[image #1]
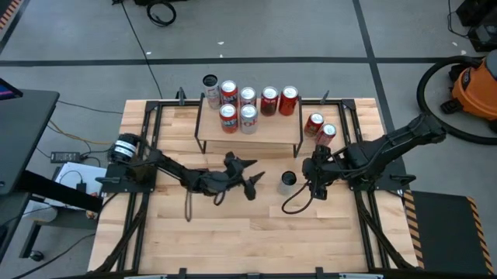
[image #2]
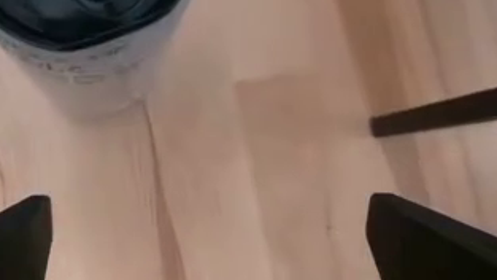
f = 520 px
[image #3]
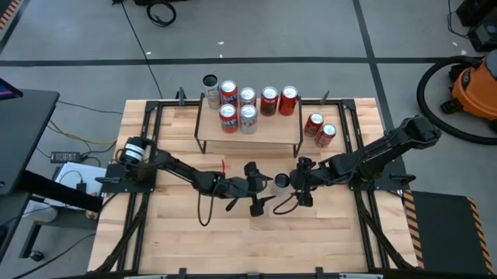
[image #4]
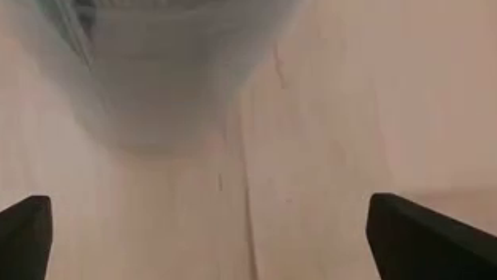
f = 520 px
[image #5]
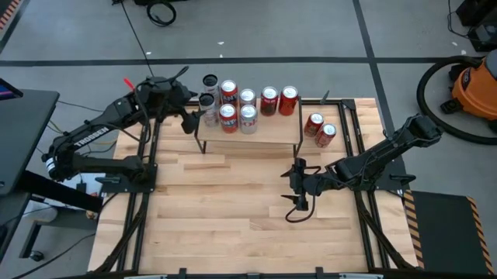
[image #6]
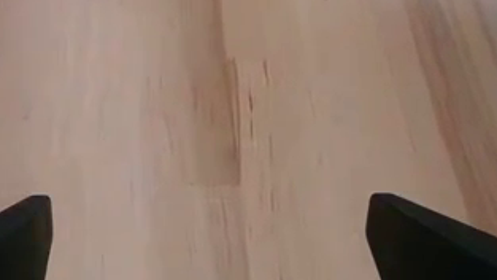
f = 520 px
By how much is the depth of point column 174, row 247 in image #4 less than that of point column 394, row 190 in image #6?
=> 10.5 cm.
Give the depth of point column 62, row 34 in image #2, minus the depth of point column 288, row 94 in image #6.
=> -17.3 cm.
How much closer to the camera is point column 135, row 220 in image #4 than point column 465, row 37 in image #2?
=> 14.7 cm.
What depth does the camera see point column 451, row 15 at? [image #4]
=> Around 18.9 cm.
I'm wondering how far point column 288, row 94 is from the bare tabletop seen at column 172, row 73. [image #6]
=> Around 6.2 cm.
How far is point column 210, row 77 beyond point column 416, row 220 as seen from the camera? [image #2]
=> Around 17.3 cm.
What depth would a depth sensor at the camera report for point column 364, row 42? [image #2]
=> Around 29.1 cm.
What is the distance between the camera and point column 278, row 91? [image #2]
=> Around 27.7 cm.
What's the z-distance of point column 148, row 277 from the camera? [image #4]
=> Around 15.7 cm.
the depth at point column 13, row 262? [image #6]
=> Around 8.2 cm.
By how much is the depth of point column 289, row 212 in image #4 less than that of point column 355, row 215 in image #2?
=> 11.5 cm.
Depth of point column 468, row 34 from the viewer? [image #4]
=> Around 18.9 cm.
